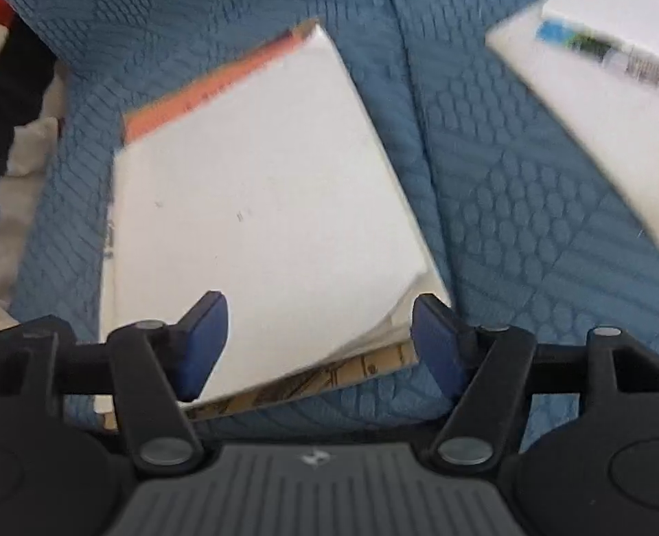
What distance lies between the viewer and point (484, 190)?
0.26m

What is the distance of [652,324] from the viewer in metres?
0.20

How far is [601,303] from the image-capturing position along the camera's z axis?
0.21 meters

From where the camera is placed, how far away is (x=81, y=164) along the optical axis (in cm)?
41.6

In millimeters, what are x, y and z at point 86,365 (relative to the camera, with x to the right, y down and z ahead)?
(-45, 19, 85)

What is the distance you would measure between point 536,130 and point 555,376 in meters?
0.20

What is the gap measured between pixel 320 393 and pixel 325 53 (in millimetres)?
189

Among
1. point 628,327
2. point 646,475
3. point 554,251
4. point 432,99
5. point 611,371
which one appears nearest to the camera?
point 646,475

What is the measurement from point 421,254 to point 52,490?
176mm

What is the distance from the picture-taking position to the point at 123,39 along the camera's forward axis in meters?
0.45

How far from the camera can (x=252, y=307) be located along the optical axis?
229mm

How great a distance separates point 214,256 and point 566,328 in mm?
174

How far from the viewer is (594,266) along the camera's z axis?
0.717 feet

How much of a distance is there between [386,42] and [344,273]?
0.622 ft

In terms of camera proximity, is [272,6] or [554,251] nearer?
[554,251]

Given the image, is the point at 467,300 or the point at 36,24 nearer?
the point at 467,300

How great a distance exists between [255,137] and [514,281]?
6.26 inches

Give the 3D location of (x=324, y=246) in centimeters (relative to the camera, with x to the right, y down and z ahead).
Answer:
(-0.2, -1.0, 22.7)

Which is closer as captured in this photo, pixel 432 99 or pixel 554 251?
pixel 554 251

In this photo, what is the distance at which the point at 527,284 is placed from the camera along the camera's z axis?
0.762ft

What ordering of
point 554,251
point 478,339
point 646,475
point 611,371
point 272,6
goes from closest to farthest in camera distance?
point 646,475, point 611,371, point 478,339, point 554,251, point 272,6

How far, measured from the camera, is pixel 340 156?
0.24 meters

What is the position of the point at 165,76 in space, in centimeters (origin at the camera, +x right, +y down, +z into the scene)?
(-14.6, -16.6, 40.8)
